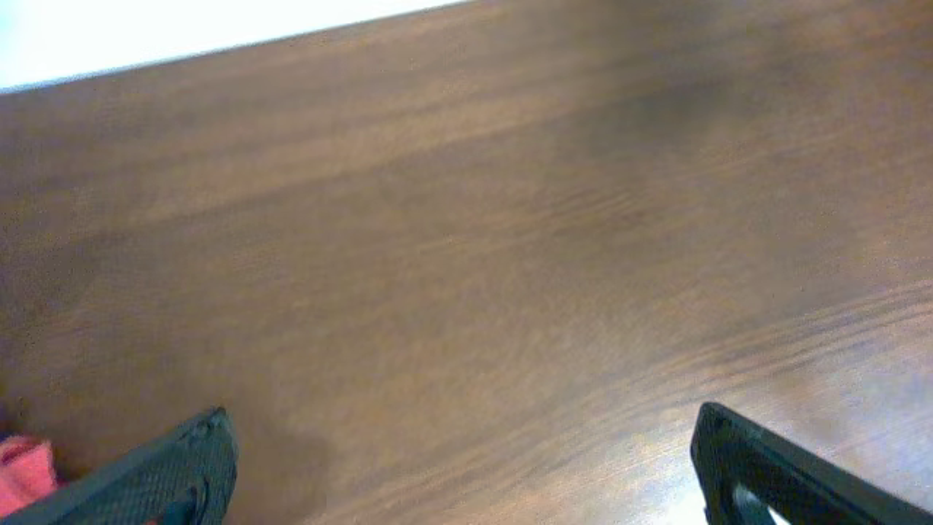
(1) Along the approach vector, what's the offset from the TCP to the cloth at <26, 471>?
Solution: Around 10.6 centimetres to go.
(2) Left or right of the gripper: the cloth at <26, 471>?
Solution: Left, I think.
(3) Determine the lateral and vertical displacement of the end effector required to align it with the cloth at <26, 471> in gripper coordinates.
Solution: The gripper should go 23.7 centimetres left and 13.9 centimetres down.
